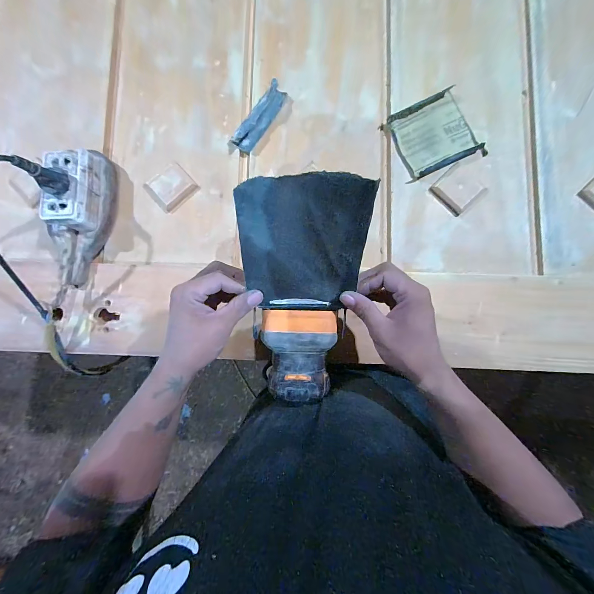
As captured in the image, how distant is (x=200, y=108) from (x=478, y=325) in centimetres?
54.6

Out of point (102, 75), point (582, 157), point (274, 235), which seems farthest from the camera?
point (102, 75)

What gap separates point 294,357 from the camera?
309 millimetres

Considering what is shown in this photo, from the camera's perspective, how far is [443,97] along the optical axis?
1.388 feet

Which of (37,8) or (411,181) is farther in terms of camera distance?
(37,8)

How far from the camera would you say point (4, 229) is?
448 mm

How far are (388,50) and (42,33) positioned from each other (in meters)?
0.588

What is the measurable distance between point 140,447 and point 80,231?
32.4 cm

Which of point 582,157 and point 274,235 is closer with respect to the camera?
point 274,235

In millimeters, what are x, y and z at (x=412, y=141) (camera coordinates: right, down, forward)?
(176, -238, 422)

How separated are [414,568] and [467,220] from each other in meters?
0.428

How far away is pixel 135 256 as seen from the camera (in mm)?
430

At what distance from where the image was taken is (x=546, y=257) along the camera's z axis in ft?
1.319

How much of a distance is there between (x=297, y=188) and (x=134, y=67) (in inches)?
18.59

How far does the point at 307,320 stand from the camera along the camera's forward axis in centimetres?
29.7

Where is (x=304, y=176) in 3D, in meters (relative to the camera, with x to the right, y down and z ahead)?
(0.006, -0.093, 0.214)

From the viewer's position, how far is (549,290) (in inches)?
15.19

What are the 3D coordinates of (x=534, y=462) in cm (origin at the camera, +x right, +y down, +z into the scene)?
(23.9, 16.6, 27.8)

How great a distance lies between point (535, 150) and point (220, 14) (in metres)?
0.549

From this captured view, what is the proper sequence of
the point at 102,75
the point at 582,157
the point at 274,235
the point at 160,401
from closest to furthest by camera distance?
the point at 274,235
the point at 160,401
the point at 582,157
the point at 102,75

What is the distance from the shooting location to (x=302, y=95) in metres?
0.442

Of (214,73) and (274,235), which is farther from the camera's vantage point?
(214,73)

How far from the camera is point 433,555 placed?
27.4 centimetres
